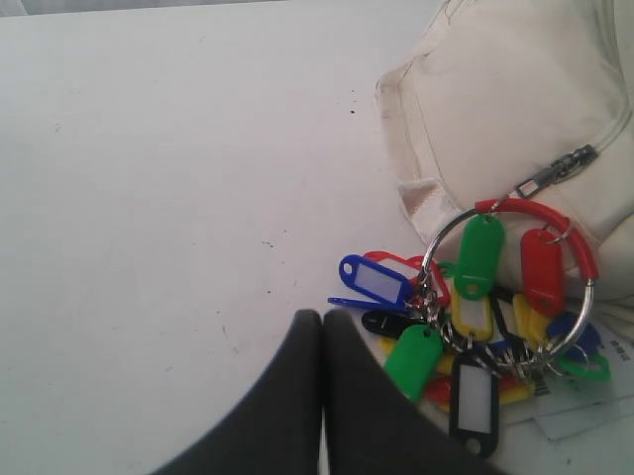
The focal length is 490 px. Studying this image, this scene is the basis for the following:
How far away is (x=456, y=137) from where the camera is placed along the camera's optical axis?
0.310 m

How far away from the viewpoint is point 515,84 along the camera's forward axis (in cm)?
29.5

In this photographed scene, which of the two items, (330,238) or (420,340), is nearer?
(420,340)

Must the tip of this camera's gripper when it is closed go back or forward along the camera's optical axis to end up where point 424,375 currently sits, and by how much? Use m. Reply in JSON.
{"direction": "forward", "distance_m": 0.119}

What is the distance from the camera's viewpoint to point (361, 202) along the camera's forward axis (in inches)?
13.99

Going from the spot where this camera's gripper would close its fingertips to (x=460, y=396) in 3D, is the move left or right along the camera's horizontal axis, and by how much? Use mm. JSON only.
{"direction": "right", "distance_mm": 66}

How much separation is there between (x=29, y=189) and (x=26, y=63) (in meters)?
0.252

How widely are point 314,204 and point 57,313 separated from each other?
0.178m

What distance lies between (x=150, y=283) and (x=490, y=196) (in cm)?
21.1

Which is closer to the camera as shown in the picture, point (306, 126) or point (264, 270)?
point (264, 270)

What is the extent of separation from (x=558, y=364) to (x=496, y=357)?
0.086 feet

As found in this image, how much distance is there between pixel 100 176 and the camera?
1.295ft

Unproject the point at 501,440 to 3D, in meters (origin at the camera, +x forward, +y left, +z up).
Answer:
(0.227, -0.086, -0.104)

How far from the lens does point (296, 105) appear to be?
0.463 m

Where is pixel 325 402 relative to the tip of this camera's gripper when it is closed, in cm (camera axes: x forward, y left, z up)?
(-2.5, 0.0, -0.4)

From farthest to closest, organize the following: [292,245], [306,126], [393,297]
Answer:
[306,126]
[292,245]
[393,297]

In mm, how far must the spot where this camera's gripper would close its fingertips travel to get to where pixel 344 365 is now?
32

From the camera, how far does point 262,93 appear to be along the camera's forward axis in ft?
1.584

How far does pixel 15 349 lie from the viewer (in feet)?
0.905

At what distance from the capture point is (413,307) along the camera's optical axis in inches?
10.53

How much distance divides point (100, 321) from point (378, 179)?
21.5 centimetres

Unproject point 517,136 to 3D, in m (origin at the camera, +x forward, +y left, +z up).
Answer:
(0.277, -0.114, 0.045)

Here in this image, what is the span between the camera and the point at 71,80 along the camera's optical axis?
0.524m

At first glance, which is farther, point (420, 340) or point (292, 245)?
point (292, 245)

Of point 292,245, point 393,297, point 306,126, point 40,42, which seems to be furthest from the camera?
point 40,42

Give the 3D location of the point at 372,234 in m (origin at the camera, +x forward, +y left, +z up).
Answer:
(0.331, -0.039, -0.012)

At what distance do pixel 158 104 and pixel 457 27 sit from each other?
282 mm
